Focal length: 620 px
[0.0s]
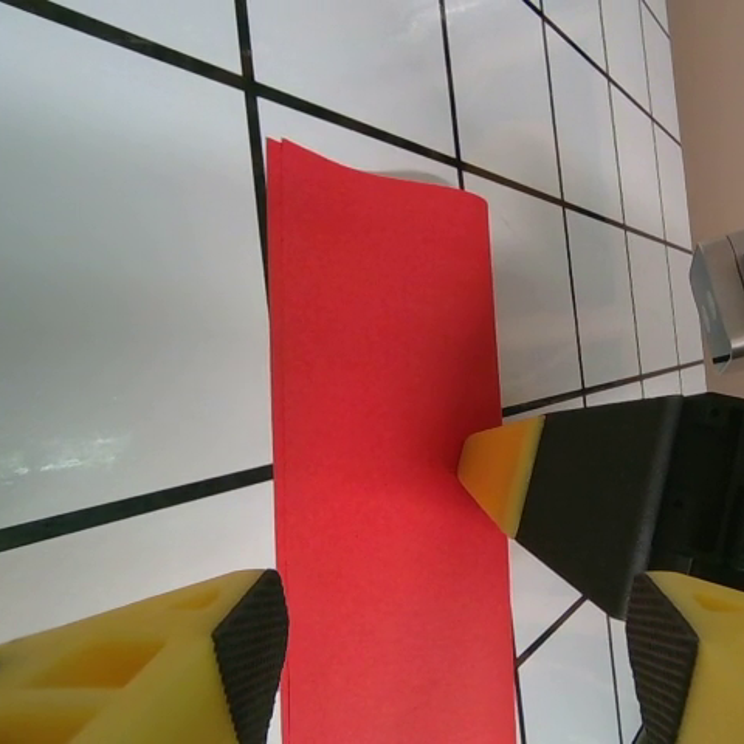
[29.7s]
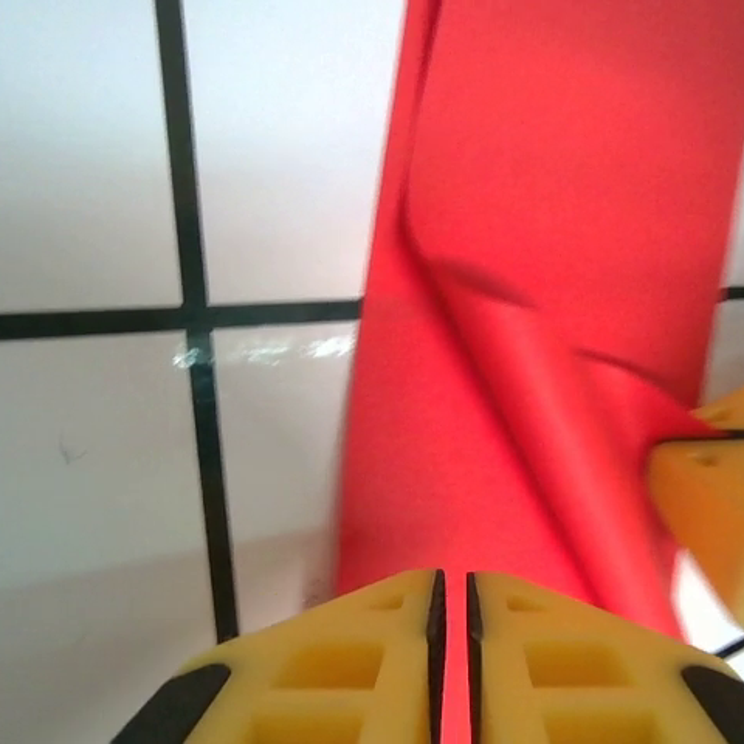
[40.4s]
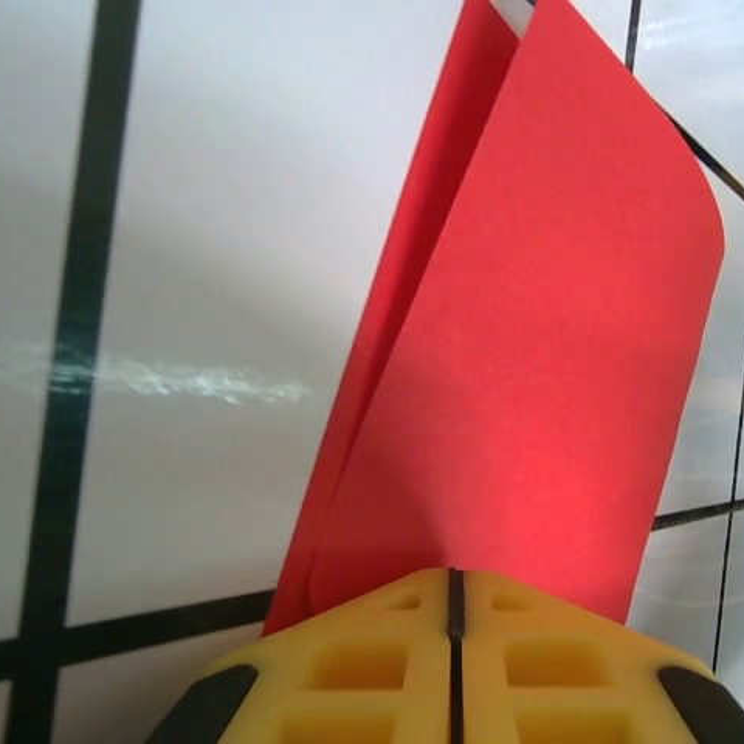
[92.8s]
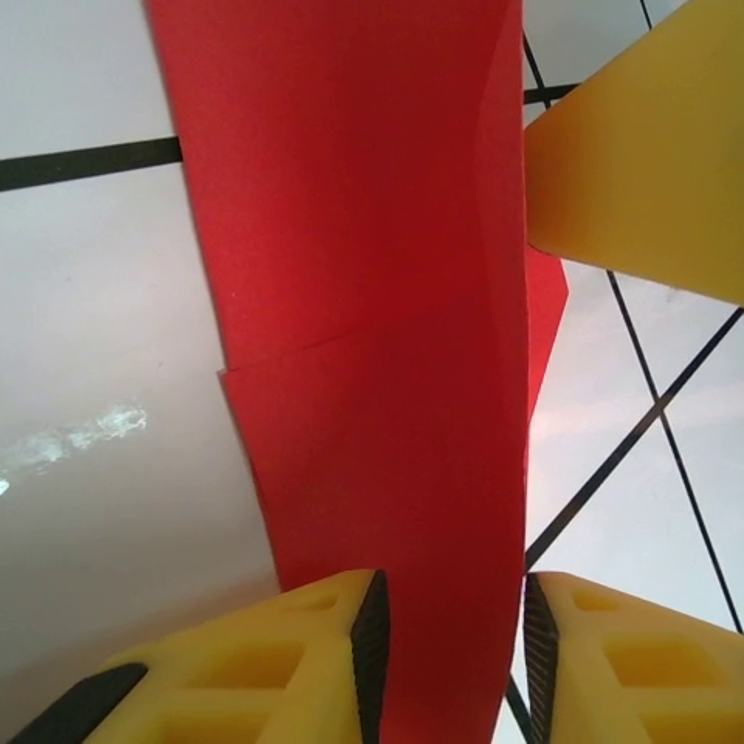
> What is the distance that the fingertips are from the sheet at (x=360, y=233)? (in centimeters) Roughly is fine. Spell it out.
six centimetres
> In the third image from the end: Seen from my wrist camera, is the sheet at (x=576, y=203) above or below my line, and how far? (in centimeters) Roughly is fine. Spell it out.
five centimetres up
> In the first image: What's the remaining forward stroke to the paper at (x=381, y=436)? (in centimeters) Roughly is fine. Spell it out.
nine centimetres
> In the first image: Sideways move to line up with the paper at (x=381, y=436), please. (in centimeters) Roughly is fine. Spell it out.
two centimetres to the left
